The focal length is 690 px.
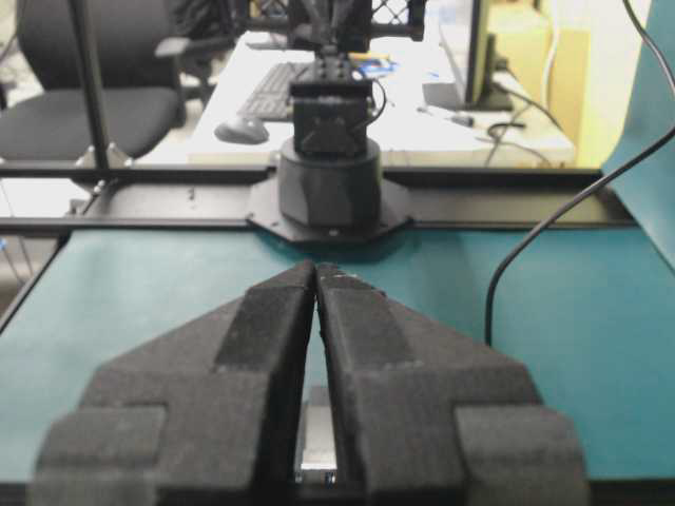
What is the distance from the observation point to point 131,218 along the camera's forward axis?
0.82 meters

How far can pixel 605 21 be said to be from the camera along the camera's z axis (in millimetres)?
1556

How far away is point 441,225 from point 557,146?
42.1cm

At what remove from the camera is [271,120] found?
119.3 cm

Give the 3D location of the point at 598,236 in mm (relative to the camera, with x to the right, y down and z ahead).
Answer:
(322, -31, 830)

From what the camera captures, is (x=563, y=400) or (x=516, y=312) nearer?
(x=563, y=400)

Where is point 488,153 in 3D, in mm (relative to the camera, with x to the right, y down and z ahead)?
(249, -174, 1095)

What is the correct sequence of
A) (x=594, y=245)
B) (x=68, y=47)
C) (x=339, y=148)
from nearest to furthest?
(x=339, y=148) < (x=594, y=245) < (x=68, y=47)

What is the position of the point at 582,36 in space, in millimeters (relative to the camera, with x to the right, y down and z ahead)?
(605, -547, 1657)

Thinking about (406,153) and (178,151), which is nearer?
(406,153)

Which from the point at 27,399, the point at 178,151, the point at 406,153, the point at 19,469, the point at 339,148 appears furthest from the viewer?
the point at 178,151

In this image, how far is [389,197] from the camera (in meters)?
0.84

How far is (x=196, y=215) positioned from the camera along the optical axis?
0.84 m

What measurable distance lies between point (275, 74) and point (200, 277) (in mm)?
825

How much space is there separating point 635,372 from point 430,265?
23.5 centimetres

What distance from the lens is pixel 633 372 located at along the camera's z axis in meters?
0.60

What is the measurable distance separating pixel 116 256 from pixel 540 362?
458mm

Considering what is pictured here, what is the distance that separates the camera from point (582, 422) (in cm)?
54.8

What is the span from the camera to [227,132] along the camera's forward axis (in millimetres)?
1107

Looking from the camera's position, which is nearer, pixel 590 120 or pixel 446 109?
pixel 446 109

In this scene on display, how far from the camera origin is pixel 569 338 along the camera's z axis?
64.3cm

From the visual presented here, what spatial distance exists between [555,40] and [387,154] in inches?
32.65

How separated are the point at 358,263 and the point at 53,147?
1.17 metres
